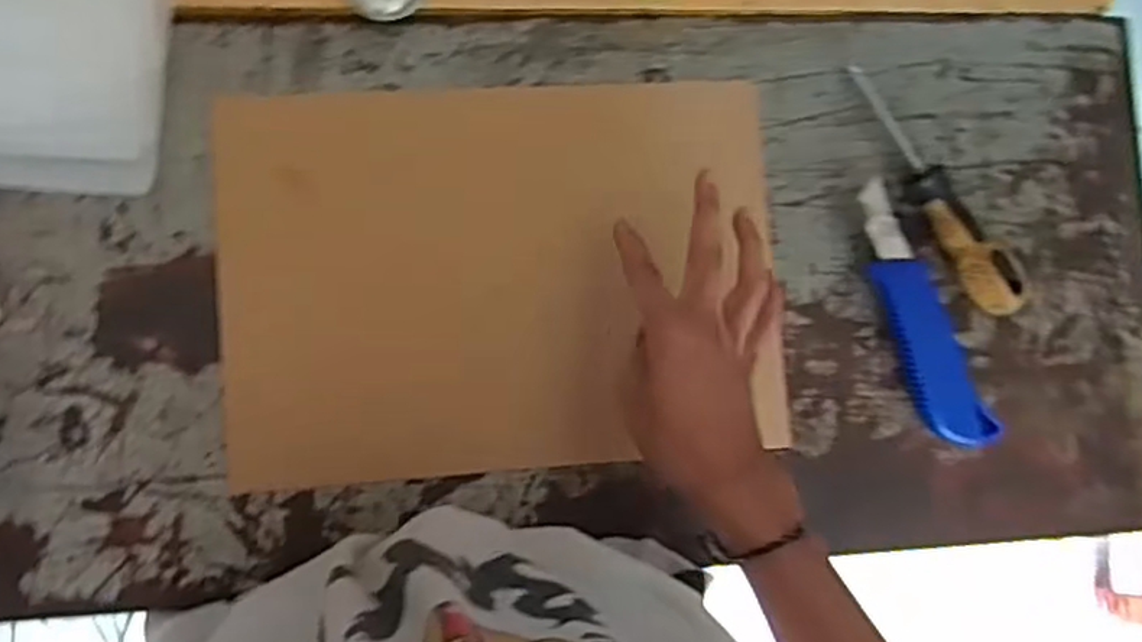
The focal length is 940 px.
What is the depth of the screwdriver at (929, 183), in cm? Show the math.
Edges: (848, 76), (1025, 296)
Physical span across the view ≈ 18.0 cm
Span in the image = √((1025 - 848)² + (296 - 76)²) = 282 px
Depth = focal length · physical span / span in the image = 940 · 18.0 / 282 = 60.0 cm
